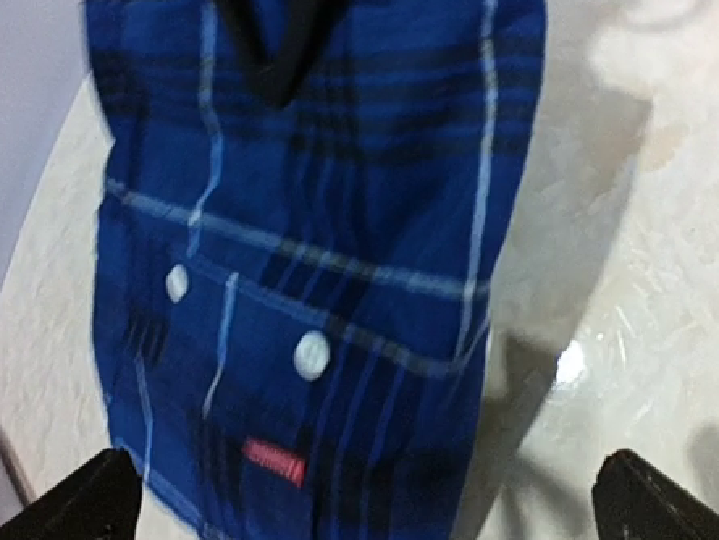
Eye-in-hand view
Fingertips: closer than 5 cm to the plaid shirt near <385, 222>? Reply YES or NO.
NO
